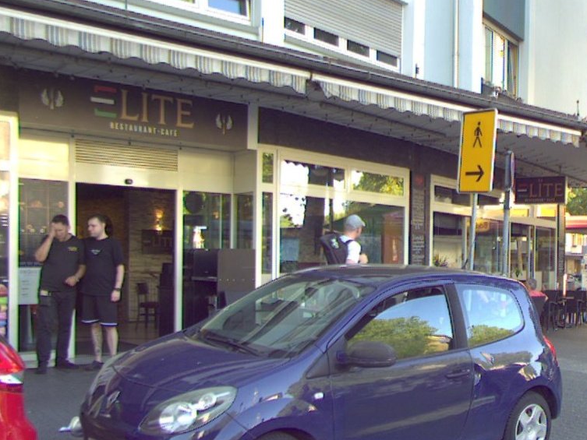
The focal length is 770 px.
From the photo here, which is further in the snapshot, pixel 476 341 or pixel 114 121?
pixel 114 121

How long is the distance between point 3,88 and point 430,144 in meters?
7.56

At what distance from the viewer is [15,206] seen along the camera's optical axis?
33.1ft

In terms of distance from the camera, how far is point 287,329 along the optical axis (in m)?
5.04

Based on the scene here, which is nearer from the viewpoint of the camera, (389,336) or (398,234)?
(389,336)

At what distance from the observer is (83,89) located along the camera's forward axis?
32.5 ft

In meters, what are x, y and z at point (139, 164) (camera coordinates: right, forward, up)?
(-2.05, 11.03, 0.71)

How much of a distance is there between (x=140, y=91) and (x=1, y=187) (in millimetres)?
2043

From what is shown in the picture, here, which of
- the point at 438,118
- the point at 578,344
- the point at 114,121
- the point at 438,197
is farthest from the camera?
the point at 438,197

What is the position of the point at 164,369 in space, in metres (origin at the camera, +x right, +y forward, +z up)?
(-0.73, 4.62, -0.84)

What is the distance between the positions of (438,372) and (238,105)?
6.71m

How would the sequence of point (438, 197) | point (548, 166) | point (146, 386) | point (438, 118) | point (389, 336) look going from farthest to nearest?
point (548, 166)
point (438, 197)
point (438, 118)
point (389, 336)
point (146, 386)

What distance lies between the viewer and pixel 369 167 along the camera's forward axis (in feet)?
42.4

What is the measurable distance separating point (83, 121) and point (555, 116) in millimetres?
6714

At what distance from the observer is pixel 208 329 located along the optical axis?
5.29 m

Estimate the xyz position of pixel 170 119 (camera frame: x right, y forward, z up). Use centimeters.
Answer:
(-155, 1048, 124)

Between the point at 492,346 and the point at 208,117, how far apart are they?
632 cm

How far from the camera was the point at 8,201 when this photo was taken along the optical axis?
30.8 feet

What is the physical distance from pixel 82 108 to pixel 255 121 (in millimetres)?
2400

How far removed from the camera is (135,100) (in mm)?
10241

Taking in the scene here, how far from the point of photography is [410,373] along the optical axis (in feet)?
16.3

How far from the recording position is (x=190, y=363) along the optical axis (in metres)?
4.65

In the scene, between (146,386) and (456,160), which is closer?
(146,386)
